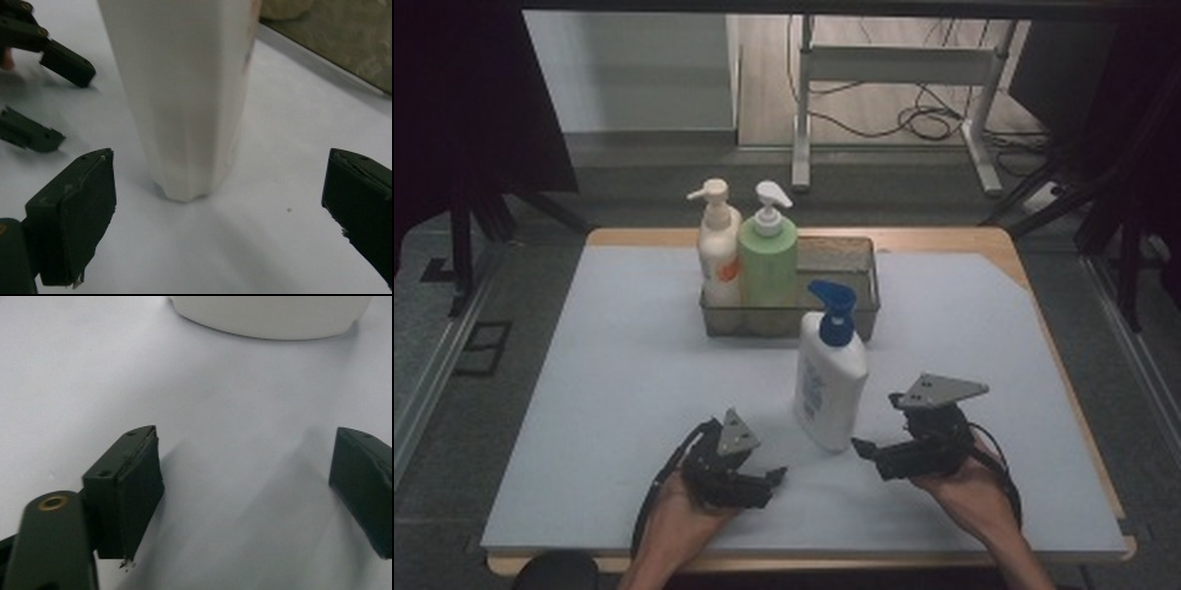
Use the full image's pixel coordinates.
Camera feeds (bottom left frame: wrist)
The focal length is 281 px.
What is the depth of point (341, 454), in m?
0.092
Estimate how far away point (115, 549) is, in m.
0.068
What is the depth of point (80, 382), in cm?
12.7
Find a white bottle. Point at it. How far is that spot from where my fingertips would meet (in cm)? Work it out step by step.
Where the fingertips would meet: pixel (253, 456), depth ≈ 11.2 cm
White bottle: pixel (271, 316), depth ≈ 14.6 cm
Forward = object depth − fingertip depth = 14.6 − 11.2 = 3.4 cm
Right of the fingertips ≈ 1.3 cm
Down from the fingertips ≈ -7.2 cm
Straight-line distance = √(forward² + right² + down²) = √(3.4² + 1.3² + (-7.2)²) = 8.1 cm
